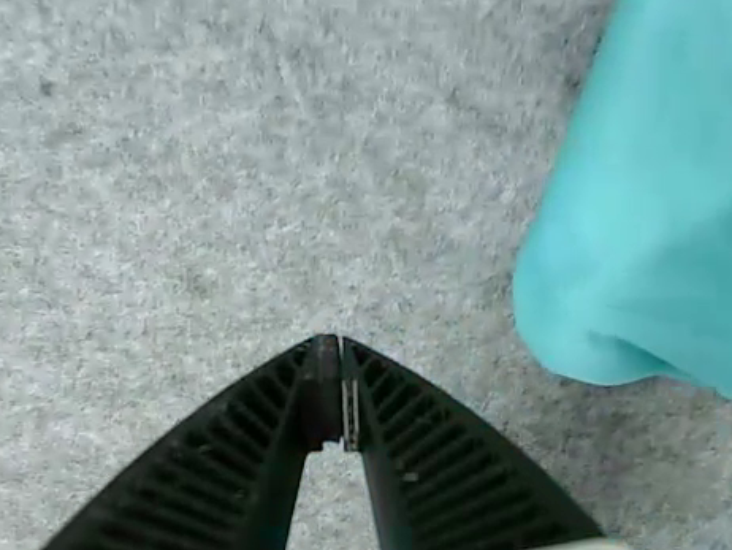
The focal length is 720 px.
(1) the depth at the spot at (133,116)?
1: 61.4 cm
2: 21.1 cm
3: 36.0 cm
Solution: 2
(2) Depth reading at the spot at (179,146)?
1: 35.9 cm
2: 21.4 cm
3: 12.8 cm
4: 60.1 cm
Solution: 2
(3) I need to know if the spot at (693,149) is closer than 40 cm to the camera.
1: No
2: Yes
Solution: 2
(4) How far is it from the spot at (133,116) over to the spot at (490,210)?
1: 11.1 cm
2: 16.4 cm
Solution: 1
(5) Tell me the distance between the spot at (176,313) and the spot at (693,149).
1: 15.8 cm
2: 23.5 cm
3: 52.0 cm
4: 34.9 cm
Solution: 1
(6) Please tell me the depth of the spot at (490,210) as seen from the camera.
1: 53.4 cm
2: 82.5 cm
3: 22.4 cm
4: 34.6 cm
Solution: 3
